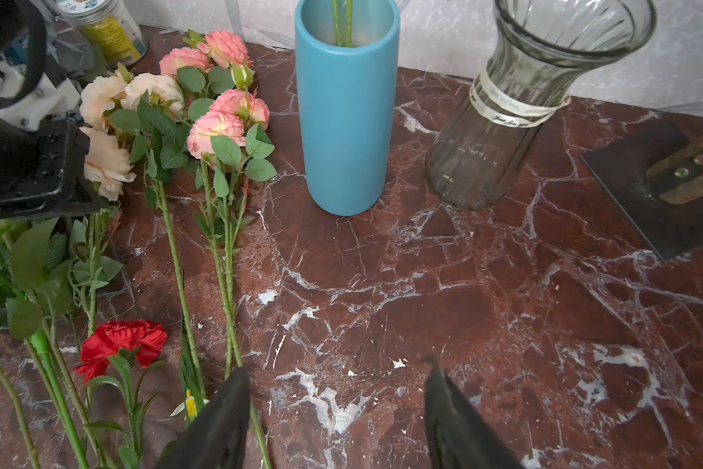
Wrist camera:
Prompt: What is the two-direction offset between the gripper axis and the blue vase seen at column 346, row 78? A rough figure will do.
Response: Right 1 cm, then up 7 cm.

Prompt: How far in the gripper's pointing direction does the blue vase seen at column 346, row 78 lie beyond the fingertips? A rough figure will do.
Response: 15 cm.

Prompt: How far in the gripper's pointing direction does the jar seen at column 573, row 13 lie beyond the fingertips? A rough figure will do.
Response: 21 cm.

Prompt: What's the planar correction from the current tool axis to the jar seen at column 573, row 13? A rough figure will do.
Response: Right 18 cm, then up 11 cm.

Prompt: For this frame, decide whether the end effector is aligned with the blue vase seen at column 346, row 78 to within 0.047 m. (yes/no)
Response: No.

